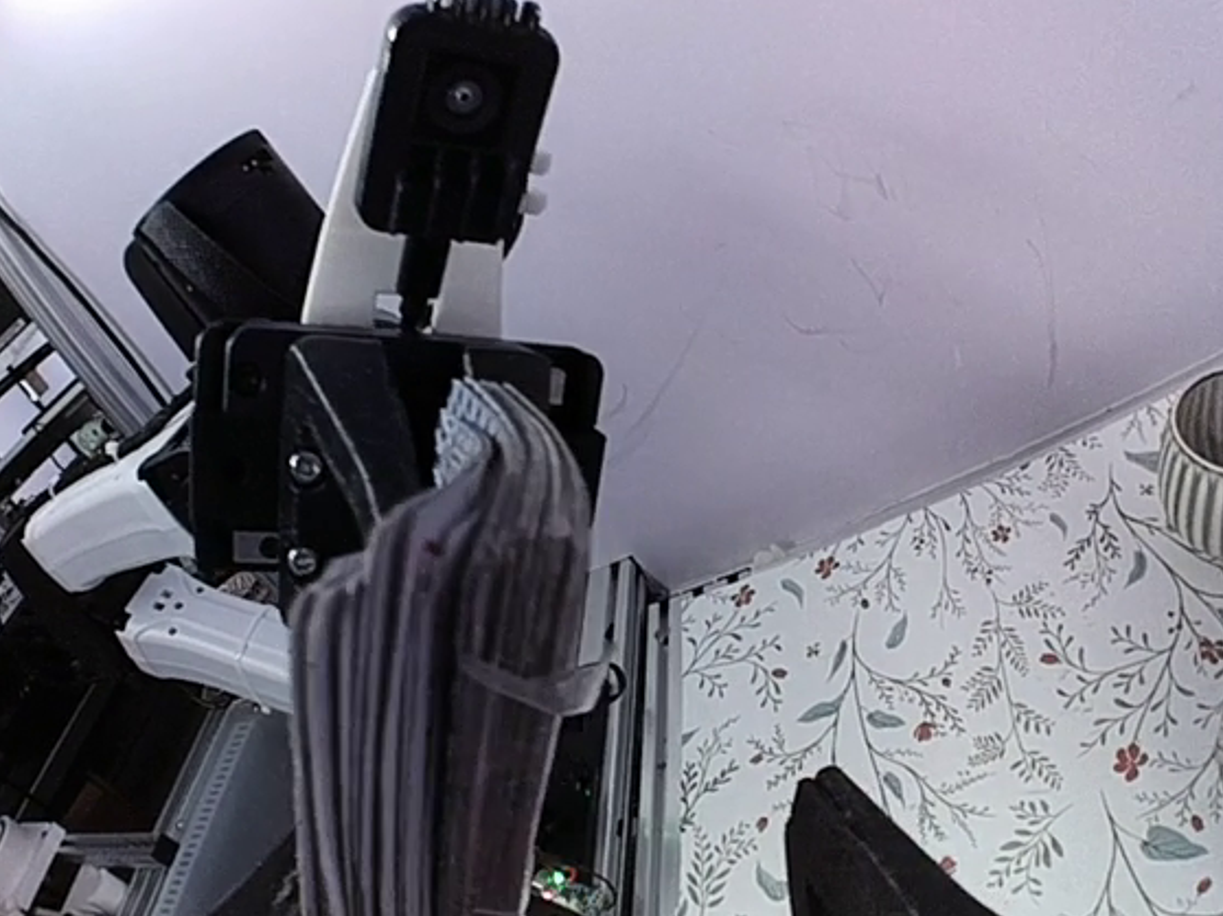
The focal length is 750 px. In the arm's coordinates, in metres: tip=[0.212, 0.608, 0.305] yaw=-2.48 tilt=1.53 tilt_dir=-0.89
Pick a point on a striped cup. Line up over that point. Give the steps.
Striped cup: pixel (1219, 434)
Going straight down, the gripper lands: below the image
Error right in the image ≈ 0.279 m
Error up in the image ≈ 0.212 m
Image right, in the arm's axes = (cos(yaw), sin(yaw)) = (cos(-2.48), sin(-2.48)) = (-0.789, -0.614)
Image up, in the arm's axes = (-sin(yaw), cos(yaw)) = (0.614, -0.789)
Move = error right × image right + error up × image up = 0.279 × (-0.789, -0.614) + 0.212 × (0.614, -0.789) = (-0.090, -0.339) m
New position = tip + move = (0.212, 0.608) + (-0.090, -0.339) = (0.122, 0.269) m
Length of the move = √((-0.090)² + (-0.339)²) = 0.351 m
Already lined up (within 0.02 m)? 0.351 ≥ 0.02, so no
